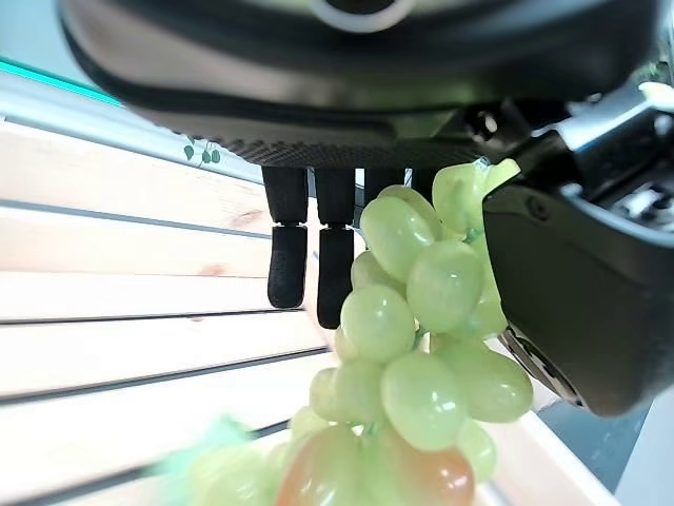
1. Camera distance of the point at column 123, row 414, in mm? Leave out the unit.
225
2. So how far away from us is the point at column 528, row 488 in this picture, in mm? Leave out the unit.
217
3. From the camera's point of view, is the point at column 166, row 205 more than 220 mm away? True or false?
true
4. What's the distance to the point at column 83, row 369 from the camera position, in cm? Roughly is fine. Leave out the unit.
24
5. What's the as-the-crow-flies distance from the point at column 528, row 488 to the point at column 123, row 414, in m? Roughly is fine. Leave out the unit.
0.28
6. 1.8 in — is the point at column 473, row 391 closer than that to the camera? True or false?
false
